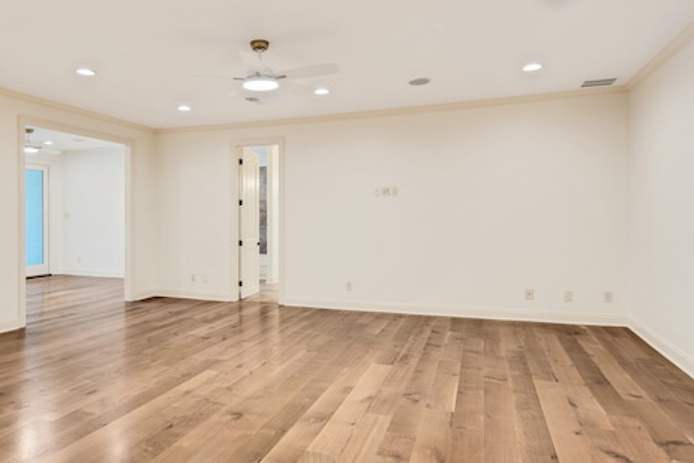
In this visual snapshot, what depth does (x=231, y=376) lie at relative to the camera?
3.55 m

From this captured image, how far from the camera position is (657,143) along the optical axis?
4.57 metres

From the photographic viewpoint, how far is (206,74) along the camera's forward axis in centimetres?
424

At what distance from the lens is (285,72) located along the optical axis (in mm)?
3496

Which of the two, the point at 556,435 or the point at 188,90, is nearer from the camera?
the point at 556,435

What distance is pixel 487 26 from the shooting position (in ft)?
11.2

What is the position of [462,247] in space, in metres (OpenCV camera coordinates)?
(1.42, 0.20, 5.89)

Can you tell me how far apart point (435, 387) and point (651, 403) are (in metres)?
1.38

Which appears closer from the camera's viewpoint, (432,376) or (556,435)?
(556,435)

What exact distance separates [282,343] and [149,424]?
1.95 m

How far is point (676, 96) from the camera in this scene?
4.14 meters

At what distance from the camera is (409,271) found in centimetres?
604

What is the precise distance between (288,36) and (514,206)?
11.8ft

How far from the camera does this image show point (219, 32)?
3.28 meters

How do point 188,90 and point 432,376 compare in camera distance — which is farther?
point 188,90

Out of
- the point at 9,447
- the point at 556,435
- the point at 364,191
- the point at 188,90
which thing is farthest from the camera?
the point at 364,191

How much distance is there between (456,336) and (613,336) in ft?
5.29

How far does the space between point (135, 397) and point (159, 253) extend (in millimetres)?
4405

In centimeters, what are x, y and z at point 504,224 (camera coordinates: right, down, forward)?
(190, -10, 577)

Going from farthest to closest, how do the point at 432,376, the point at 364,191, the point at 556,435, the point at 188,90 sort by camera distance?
the point at 364,191, the point at 188,90, the point at 432,376, the point at 556,435

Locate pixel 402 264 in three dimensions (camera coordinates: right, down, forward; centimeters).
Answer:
(70, 42, 606)

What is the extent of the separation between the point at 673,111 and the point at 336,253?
12.7ft

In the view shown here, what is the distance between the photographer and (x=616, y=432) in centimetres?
285
